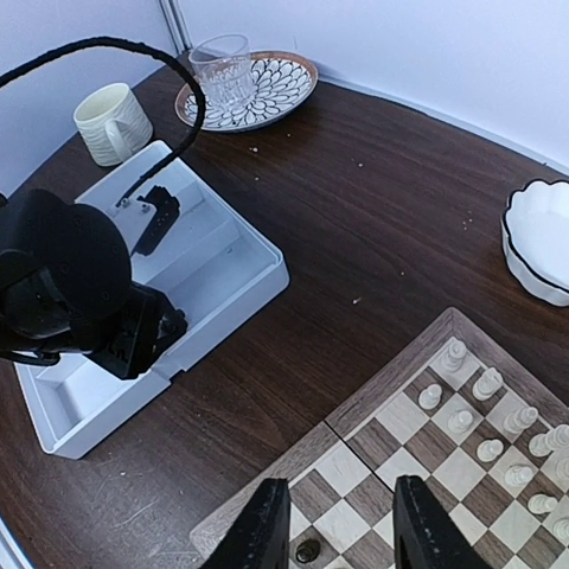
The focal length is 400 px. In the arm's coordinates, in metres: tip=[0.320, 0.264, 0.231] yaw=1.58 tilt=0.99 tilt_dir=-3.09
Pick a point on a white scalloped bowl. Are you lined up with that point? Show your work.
White scalloped bowl: pixel (564, 245)
Going straight down, the gripper lands at: (361, 506)
Offset right in the picture: about 0.222 m
Offset up in the picture: about 0.228 m
Picture right, in the arm's axes = (cos(yaw), sin(yaw)) = (cos(1.58), sin(1.58)) = (-0.009, 1.000)
Picture up, in the arm's axes = (-sin(yaw), cos(yaw)) = (-1.000, -0.009)
Move = offset right * picture right + offset up * picture up = 0.222 * (-0.009, 1.000) + 0.228 * (-1.000, -0.009) = (-0.230, 0.220) m
New position = tip + move = (0.320, 0.264) + (-0.230, 0.220) = (0.090, 0.484) m
Distance to move = sqrt((-0.230)^2 + 0.220^2) = 0.318 m
Lined up (within 0.02 m)? 0.318 >= 0.02, so no
